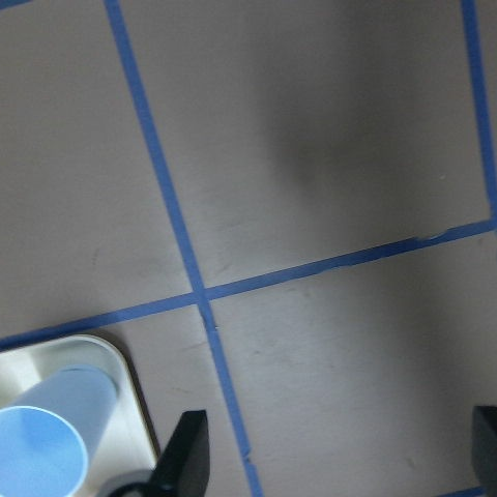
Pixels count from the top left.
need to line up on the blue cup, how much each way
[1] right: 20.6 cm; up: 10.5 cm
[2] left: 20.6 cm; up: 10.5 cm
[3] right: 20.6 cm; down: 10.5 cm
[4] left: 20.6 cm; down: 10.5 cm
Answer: [4] left: 20.6 cm; down: 10.5 cm
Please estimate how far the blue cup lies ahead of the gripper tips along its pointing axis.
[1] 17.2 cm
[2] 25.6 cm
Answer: [1] 17.2 cm
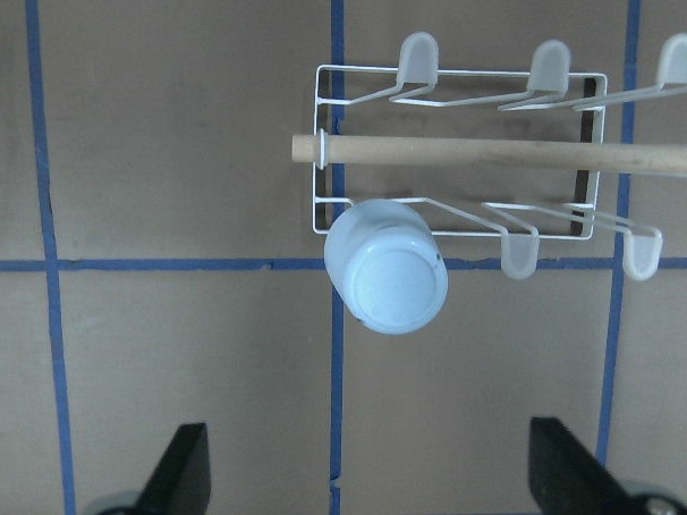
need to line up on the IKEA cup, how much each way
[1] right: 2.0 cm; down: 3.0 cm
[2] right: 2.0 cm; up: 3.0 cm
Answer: [2] right: 2.0 cm; up: 3.0 cm
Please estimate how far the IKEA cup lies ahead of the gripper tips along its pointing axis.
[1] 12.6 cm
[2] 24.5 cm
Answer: [1] 12.6 cm
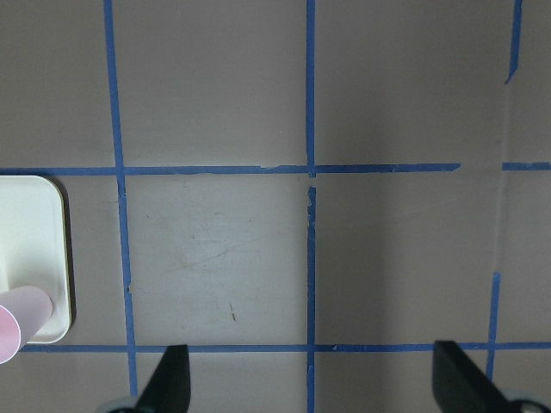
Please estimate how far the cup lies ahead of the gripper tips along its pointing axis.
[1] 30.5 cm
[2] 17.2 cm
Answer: [1] 30.5 cm
